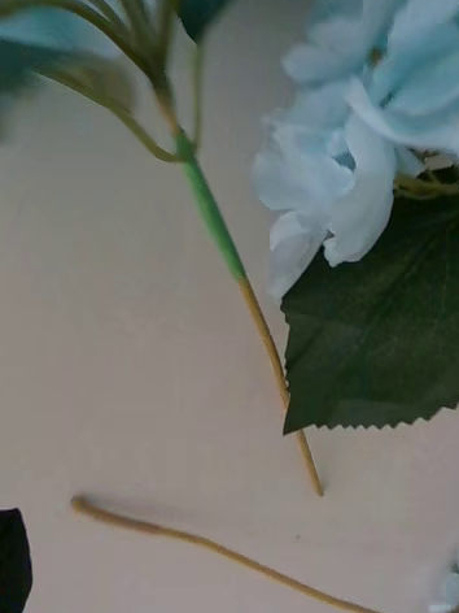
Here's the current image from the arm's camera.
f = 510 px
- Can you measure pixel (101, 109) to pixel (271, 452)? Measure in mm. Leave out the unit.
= 152
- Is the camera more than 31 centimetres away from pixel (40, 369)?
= no
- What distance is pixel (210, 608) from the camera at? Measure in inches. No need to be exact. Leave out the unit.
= 10
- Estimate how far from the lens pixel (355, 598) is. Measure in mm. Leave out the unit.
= 267
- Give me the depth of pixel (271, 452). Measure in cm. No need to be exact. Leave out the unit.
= 22
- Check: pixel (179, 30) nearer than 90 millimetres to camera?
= no
